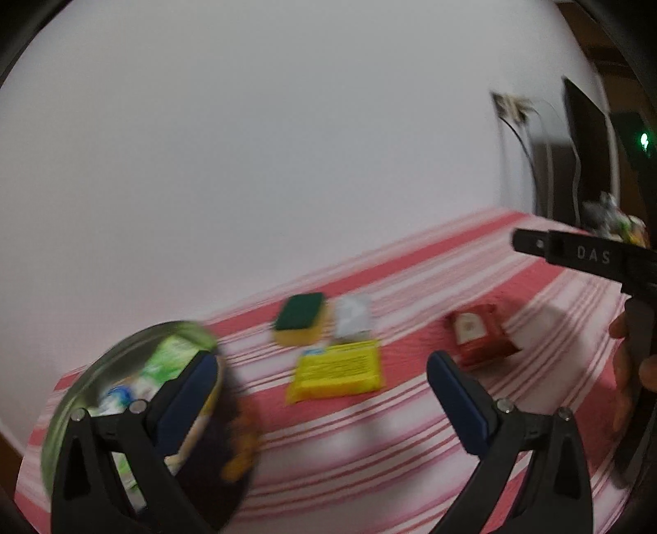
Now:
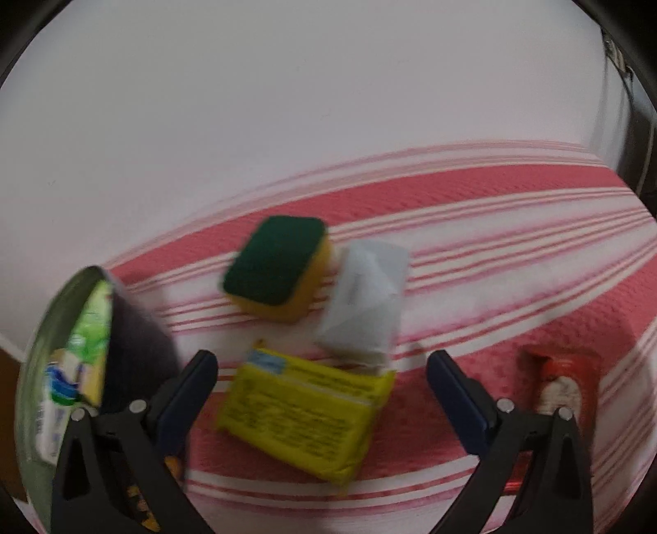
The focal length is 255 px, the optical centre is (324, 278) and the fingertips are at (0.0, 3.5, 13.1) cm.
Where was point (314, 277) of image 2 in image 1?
[321, 320]
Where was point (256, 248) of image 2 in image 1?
[287, 309]
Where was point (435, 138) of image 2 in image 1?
[380, 240]
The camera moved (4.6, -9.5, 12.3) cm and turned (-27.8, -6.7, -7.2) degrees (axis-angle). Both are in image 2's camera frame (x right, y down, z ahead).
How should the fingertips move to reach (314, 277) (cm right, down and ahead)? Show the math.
Same point in image 1: (321, 320)
Lens distortion: small
Without the rotation = (321, 320) rotated by (27.8, 6.7, 7.2) degrees = (355, 194)
Parallax in y = 194 − 277 = -83 px
Pixels from centre = 194 − 278 = -84 px
Depth = (focal length × move down − pixels from centre × move ahead) ÷ parallax = (255 × (-9.5) − (-84) × 12.3) ÷ (-83) = (-2422.5 − (-1033.2)) ÷ (-83) = -1389.3 ÷ (-83) = 16.7 cm
Right of the camera = (x − centre x) × depth ÷ focal length = (314 − 324) × 16.7 ÷ 255 = -0.7 cm
Down from the camera = (y − centre y) × depth ÷ focal length = (277 − 278) × 16.7 ÷ 255 = -0.1 cm
From the fingertips = (right, down, depth) − fingertips = (-0.7, -0.1, 16.7) − (0.0, 3.5, 13.1) = (-0.7, -3.6, 3.6) cm
Is that point where the fingertips would close? no
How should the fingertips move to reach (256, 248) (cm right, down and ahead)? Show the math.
Same point in image 1: (287, 309)
Lens distortion: small
Without the rotation = (287, 309) rotated by (27.8, 6.7, 7.2) degrees = (321, 178)
Parallax in y = 178 − 248 = -70 px
Pixels from centre = 178 − 278 = -100 px
Depth = (focal length × move down − pixels from centre × move ahead) ÷ parallax = (255 × (-9.5) − (-100) × 12.3) ÷ (-70) = (-2422.5 − (-1230)) ÷ (-70) = -1192.5 ÷ (-70) = 17.0 cm
Right of the camera ≈ -4.7 cm
Down from the camera ≈ -2.1 cm
From the fingertips = (right, down, depth) − fingertips = (-4.7, -2.1, 17.0) − (0.0, 3.5, 13.1) = (-4.7, -5.6, 3.9) cm
Is that point where the fingertips would close? no
